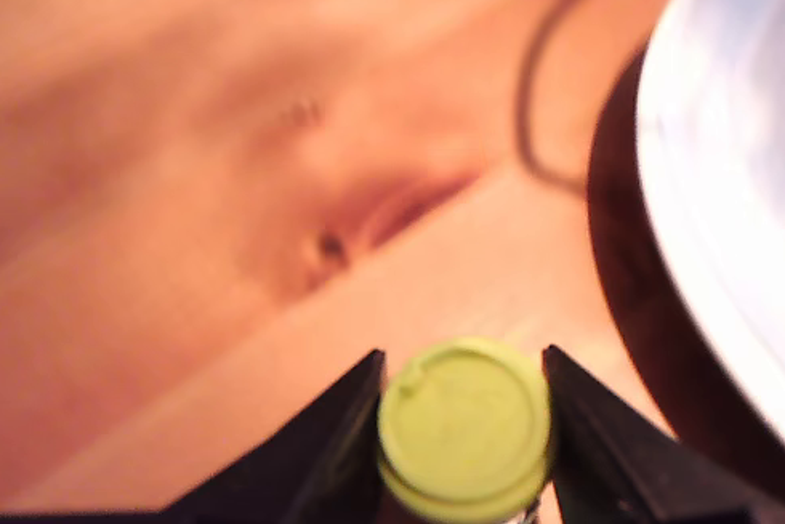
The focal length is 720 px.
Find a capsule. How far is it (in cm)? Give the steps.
Location: (465, 427)
Endpoints: (380, 446), (550, 446)
Size in pixels = 550 - 380 = 170 px
Real size ~ 2.5 cm
Distance from the camera = focal length * real size / size in pixels = 720 * 2.5 / 170 = 10.6 cm
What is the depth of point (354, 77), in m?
0.196
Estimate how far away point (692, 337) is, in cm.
15.7
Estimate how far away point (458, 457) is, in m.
0.107
